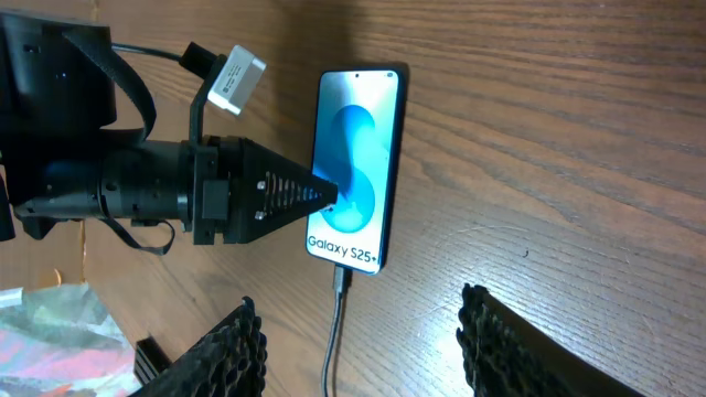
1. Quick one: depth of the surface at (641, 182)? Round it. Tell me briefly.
Looks like 18 cm.
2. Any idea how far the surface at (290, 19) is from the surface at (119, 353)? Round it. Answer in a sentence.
It's about 100 cm.
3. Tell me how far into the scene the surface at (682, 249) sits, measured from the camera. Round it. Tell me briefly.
Estimated at 17 cm.
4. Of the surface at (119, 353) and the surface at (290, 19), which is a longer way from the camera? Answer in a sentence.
The surface at (119, 353), it's more distant.
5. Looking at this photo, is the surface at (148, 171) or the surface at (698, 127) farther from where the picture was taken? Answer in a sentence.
The farther one is the surface at (148, 171).
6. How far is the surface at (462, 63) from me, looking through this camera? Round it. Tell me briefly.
Depth: 24 cm.
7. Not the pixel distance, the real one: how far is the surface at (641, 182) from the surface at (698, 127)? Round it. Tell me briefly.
About 3 cm apart.
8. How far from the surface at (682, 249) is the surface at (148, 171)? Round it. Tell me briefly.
roughly 30 cm
